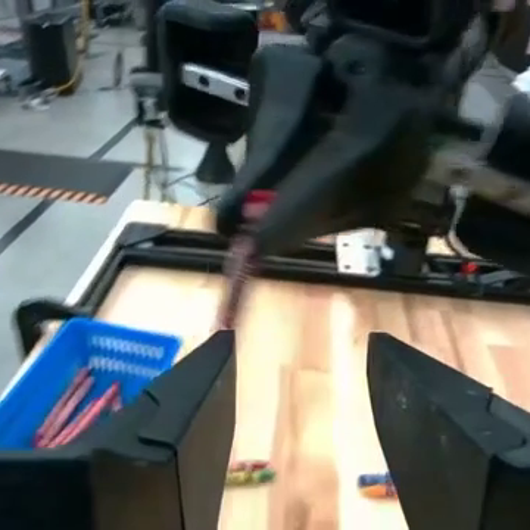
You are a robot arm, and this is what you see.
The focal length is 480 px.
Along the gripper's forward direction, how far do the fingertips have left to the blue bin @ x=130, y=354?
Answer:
0.30 m
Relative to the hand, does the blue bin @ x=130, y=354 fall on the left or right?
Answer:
Left
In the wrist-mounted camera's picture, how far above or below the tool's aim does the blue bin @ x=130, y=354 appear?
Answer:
Down 0.18 m
